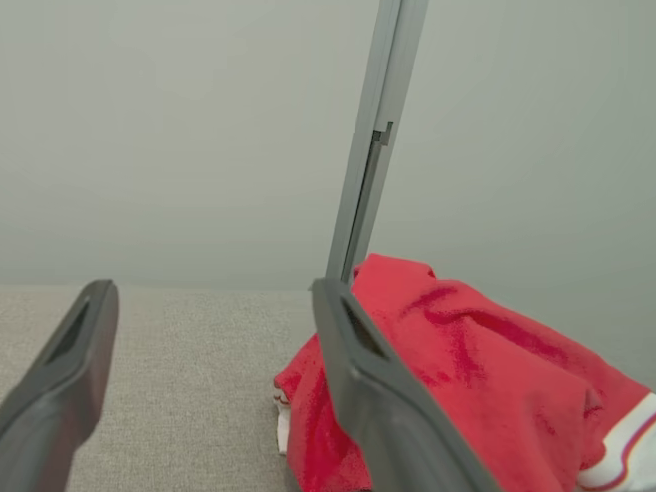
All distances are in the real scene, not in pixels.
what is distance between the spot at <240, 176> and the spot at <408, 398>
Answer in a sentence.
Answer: A straight line from the spot at <240, 176> to the spot at <408, 398> would be 25.7 inches long.
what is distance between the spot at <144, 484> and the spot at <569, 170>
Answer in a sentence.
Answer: A straight line from the spot at <144, 484> to the spot at <569, 170> would be 32.3 inches long.
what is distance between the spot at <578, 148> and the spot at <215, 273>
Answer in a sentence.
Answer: A straight line from the spot at <578, 148> to the spot at <215, 273> would be 23.8 inches long.
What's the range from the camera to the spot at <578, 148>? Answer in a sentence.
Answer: The spot at <578, 148> has a depth from the camera of 33.6 inches.
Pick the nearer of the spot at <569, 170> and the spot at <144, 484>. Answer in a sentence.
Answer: Between the spot at <144, 484> and the spot at <569, 170>, the nearer to the camera turns out to be the spot at <144, 484>.
